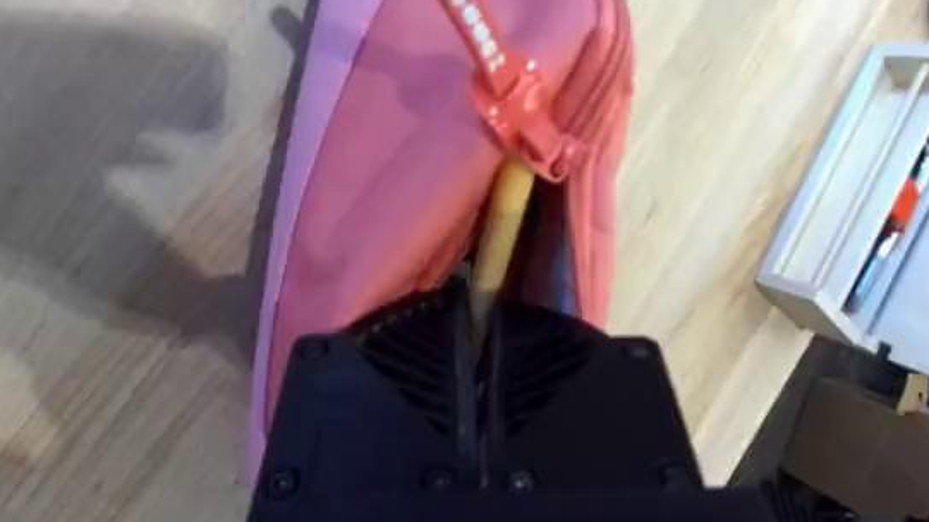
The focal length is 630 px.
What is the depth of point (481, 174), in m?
0.177
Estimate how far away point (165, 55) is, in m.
0.180
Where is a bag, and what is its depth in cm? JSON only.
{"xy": [394, 148], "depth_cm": 17.2}
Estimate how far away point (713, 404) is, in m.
0.440
